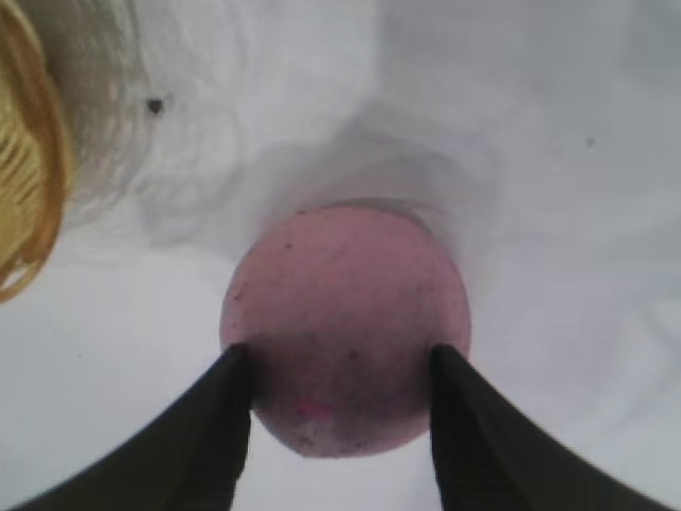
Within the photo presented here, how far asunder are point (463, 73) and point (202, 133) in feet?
0.258

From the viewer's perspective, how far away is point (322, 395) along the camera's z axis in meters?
0.114

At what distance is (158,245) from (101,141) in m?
0.038

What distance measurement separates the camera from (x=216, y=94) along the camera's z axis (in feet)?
0.529

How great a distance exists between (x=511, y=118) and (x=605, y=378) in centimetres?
9.1

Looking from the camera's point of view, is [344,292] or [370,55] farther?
[370,55]

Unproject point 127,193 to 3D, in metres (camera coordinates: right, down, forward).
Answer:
(-0.071, -0.017, 0.180)

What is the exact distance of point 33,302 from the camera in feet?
0.683

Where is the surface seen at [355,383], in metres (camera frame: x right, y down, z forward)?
(0.002, 0.029, 0.114)

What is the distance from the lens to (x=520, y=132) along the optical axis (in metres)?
0.150

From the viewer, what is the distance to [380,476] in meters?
0.215

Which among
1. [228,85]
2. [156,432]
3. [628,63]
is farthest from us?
[228,85]

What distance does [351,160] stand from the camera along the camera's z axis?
162 mm

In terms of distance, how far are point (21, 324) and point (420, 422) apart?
0.169 metres

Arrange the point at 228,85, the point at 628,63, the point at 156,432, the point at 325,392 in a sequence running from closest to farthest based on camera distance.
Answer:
the point at 156,432 < the point at 325,392 < the point at 628,63 < the point at 228,85

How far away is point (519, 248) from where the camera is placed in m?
0.163

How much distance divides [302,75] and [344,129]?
0.062 ft

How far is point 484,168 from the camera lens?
156mm

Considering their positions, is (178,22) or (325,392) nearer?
(325,392)

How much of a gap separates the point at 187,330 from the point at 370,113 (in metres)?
0.105

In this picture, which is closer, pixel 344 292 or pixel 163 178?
pixel 344 292

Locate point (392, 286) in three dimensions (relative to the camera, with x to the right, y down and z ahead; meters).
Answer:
(0.011, 0.010, 0.122)

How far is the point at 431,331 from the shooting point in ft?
0.406
